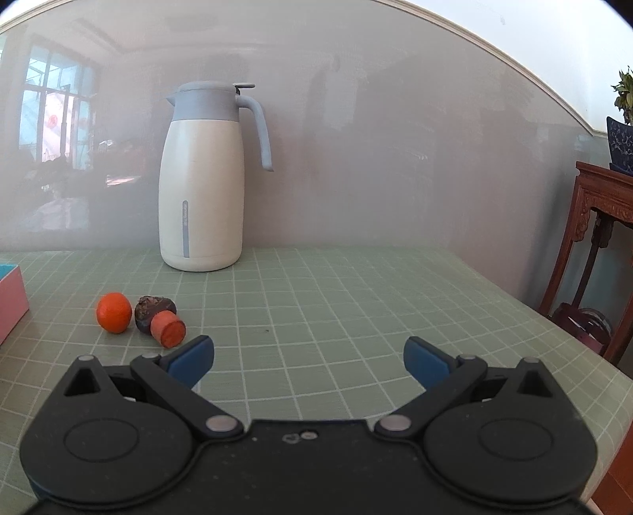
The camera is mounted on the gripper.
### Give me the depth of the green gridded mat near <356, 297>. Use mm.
around 377 mm

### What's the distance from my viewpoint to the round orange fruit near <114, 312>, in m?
around 0.233 m

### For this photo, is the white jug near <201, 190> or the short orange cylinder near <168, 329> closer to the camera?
the short orange cylinder

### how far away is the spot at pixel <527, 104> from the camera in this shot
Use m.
around 0.555 m

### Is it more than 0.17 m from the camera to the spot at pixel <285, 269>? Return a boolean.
true

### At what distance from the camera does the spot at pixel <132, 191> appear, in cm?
around 43.8 cm

